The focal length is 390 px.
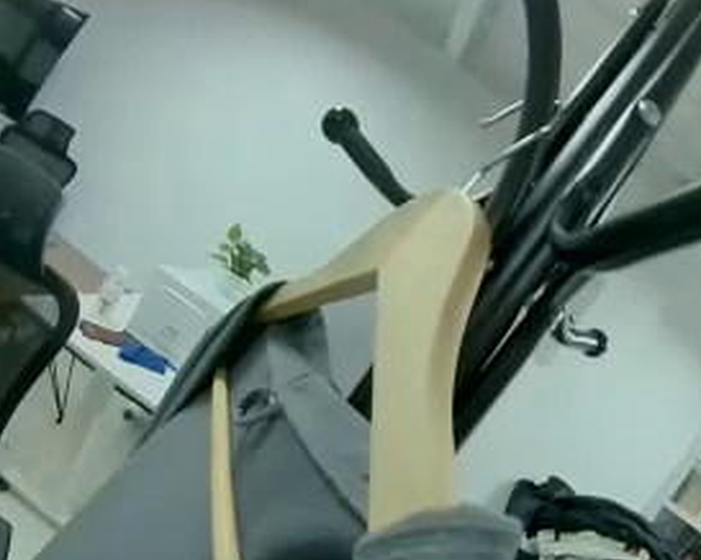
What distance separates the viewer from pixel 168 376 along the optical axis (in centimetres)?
112.5

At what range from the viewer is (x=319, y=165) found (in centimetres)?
213.3

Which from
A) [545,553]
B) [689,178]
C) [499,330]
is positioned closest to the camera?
[499,330]

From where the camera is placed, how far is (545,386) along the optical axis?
1.815 meters

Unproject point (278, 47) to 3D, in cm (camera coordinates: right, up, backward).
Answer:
(-42.8, 133.6, -219.1)

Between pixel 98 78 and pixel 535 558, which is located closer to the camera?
pixel 535 558

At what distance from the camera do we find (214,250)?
213.6 centimetres

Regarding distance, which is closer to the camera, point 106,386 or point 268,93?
point 106,386

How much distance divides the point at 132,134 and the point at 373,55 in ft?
4.647

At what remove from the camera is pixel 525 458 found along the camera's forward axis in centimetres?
178.8

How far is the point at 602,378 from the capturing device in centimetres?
183.0

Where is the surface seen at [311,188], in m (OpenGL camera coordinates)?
(-0.206, 0.486, -2.127)

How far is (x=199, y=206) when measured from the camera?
215.1cm

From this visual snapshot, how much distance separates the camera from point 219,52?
2.199m

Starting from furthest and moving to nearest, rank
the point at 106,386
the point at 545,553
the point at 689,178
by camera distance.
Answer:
1. the point at 689,178
2. the point at 106,386
3. the point at 545,553

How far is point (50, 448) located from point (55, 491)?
43.7 centimetres

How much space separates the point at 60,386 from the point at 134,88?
1.697 m

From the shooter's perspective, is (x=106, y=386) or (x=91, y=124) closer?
(x=106, y=386)

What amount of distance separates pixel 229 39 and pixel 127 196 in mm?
1057

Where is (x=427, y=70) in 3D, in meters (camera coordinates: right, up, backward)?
(0.401, 1.208, -2.162)

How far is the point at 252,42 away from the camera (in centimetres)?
219.9

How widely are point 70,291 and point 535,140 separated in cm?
79.4

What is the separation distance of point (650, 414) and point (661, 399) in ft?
0.402
